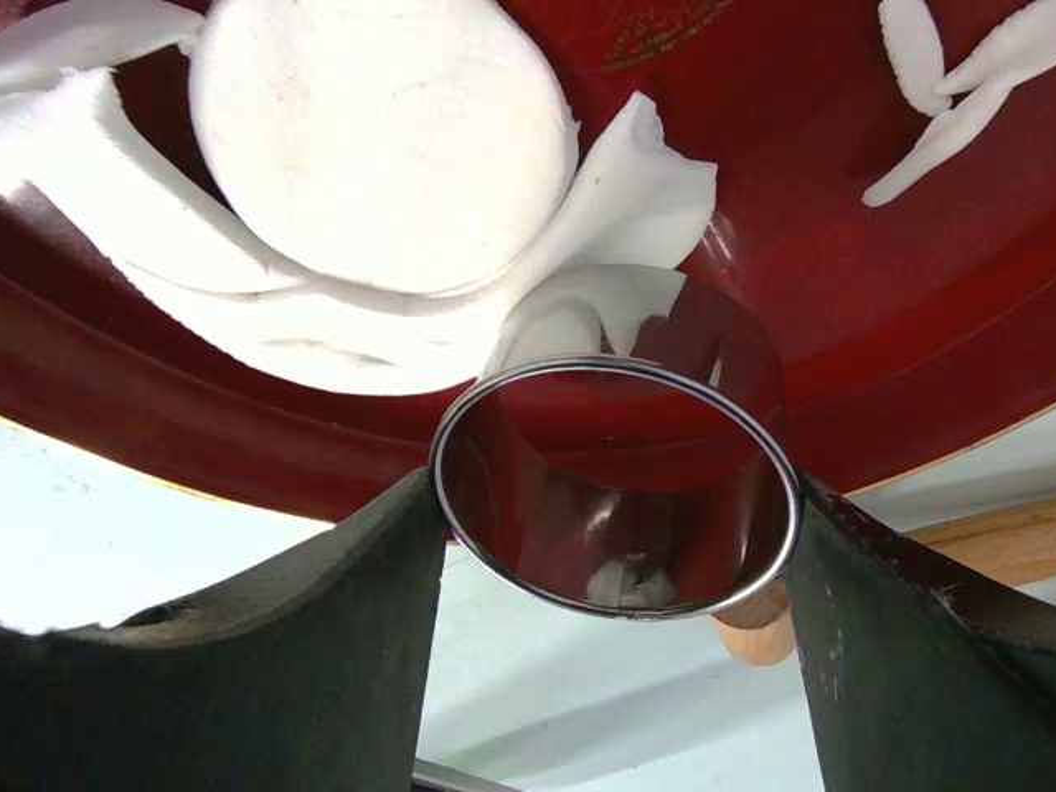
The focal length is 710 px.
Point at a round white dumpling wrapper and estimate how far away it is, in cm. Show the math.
Position in the image: (383, 122)
Edges: (200, 146), (575, 146)
Size in pixels = 575 − 200 = 375 px
Physical size ≈ 6.7 cm
Depth = focal length × physical size / size in pixels = 710 × 6.7 / 375 = 12.7 cm
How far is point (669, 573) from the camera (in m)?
0.150
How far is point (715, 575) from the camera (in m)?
0.143
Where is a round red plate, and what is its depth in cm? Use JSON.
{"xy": [951, 304], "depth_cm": 17.1}
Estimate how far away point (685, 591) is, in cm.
14.5
